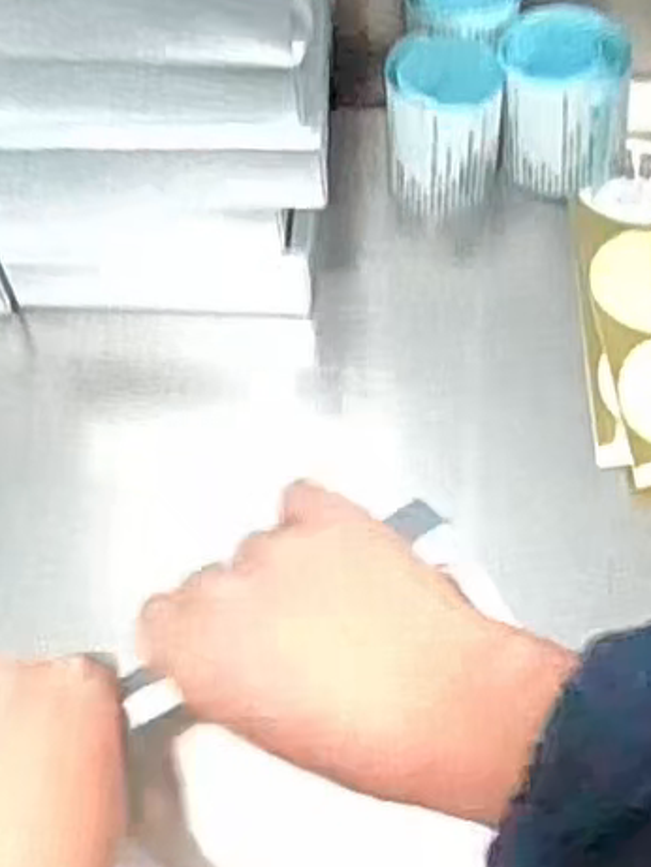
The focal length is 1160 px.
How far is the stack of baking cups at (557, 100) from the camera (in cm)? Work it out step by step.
Endpoints: (562, 4), (562, 198)
Real size ~ 11.7 cm
Size in the image = 198 - 4 = 194 px
Depth = focal length * real size / size in the image = 1160 * 11.7 / 194 = 70.0 cm
